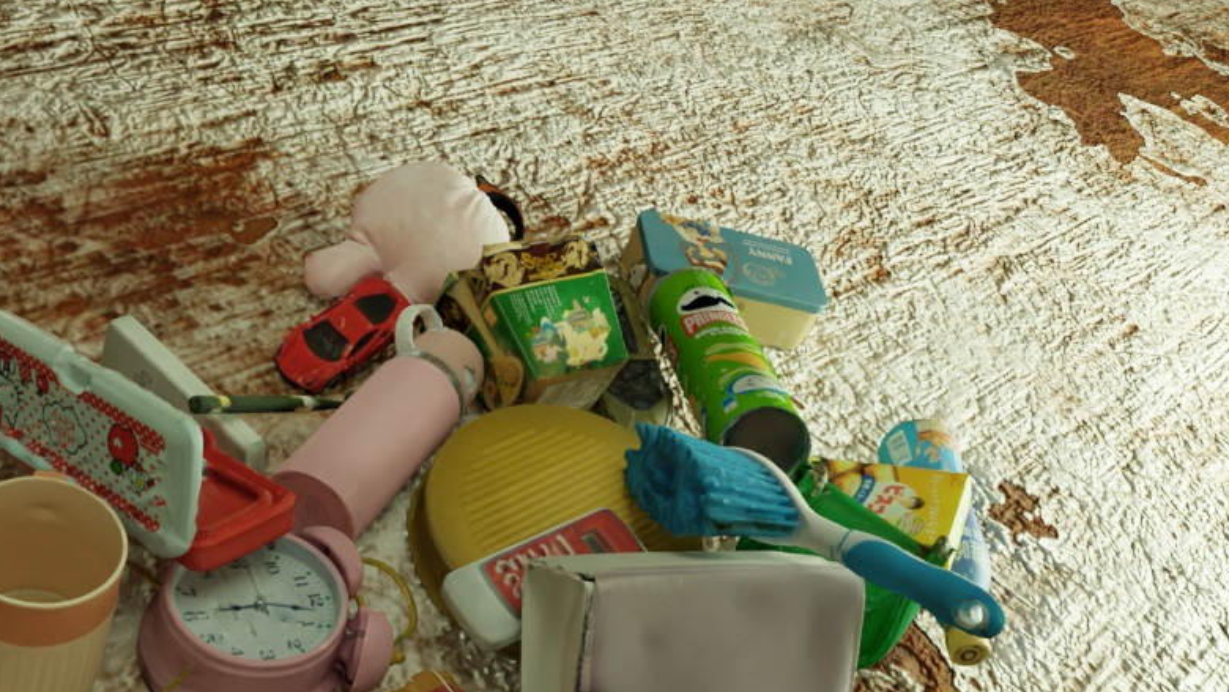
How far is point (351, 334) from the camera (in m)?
1.00
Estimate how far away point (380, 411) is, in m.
0.92
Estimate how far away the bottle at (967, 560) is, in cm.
110.0
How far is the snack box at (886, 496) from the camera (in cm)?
106.1
